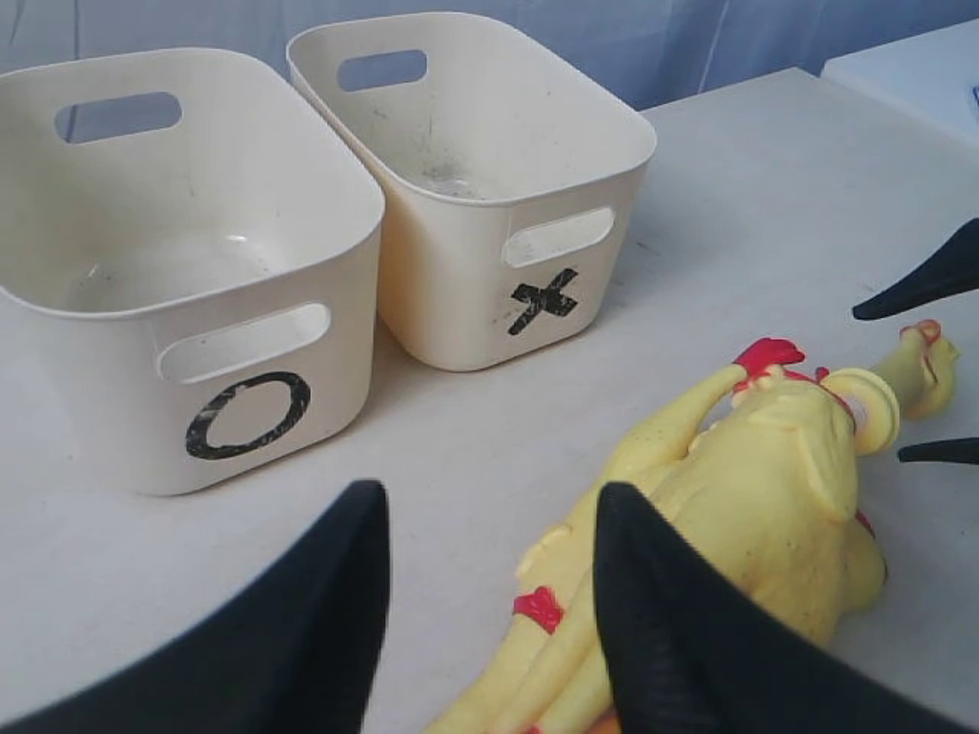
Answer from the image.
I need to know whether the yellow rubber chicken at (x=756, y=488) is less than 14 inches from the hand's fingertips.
Yes.
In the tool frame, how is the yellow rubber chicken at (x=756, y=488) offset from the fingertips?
3.7 inches to the right, then 2.9 inches down, then 5.2 inches forward.
